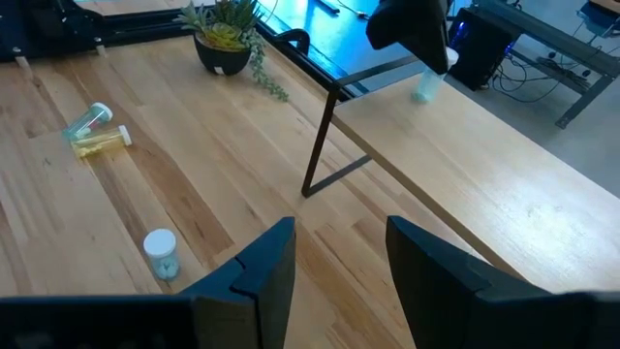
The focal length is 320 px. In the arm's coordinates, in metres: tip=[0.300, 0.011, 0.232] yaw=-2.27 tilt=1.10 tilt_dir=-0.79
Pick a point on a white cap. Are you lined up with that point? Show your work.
White cap: pixel (160, 240)
Where the gripper would land, going straight down: below the image
Offset right in the image ≈ -0.123 m
Offset up in the image ≈ 0.087 m
Image right, in the arm's axes = (cos(yaw), sin(yaw)) = (cos(-2.27), sin(-2.27)) = (-0.644, -0.765)
Image up, in the arm's axes = (-sin(yaw), cos(yaw)) = (0.765, -0.644)
Move = offset right · image right + offset up · image up = -0.123 · (-0.644, -0.765) + 0.087 · (0.765, -0.644) = (0.146, 0.038) m
Target = tip + move = (0.300, 0.011) + (0.146, 0.038) = (0.446, 0.049) m
Length of the move = √(0.146² + 0.038²) = 0.151 m
Lined up (within 0.02 m)? 0.151 ≥ 0.02, so no
